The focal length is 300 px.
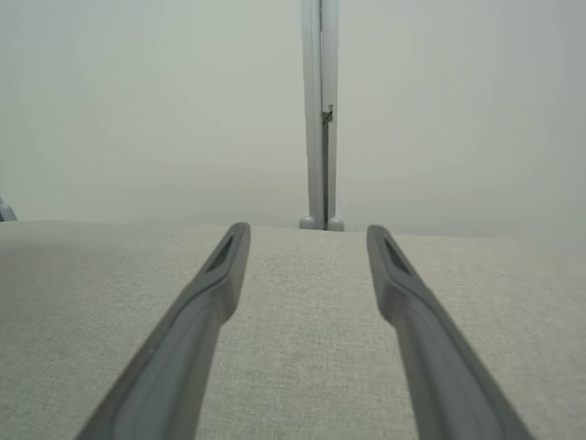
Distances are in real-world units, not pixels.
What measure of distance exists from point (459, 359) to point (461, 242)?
0.385 metres

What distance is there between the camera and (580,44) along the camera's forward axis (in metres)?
0.460

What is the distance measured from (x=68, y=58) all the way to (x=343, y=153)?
67.0cm

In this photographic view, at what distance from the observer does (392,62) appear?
1.795ft

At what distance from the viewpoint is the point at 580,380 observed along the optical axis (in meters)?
0.192

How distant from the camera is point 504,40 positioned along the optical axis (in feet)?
1.598

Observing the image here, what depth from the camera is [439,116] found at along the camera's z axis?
1.862 feet

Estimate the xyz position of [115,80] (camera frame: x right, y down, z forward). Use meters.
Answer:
(-0.404, -0.317, 0.692)

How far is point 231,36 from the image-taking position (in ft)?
1.950

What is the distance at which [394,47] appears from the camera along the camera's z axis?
53.5 cm

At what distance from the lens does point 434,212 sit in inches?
25.83

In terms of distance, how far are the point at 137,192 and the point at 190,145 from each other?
0.223 metres

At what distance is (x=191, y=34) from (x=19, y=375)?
62.5 cm

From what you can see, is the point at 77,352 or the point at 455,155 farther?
the point at 455,155

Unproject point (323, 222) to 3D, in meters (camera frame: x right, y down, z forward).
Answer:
(0.077, 0.006, 0.741)

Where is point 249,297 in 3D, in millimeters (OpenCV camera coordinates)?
(-41, 75, 292)

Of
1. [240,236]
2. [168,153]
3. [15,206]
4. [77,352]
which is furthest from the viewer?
[15,206]

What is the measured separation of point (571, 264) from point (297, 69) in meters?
0.550

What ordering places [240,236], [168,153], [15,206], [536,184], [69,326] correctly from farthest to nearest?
[15,206] > [168,153] > [536,184] > [69,326] > [240,236]

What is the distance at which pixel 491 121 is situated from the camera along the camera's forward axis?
1.800ft

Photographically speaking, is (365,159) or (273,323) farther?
(365,159)

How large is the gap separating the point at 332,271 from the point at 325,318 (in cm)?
7.3

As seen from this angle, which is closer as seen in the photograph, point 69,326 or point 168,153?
point 69,326
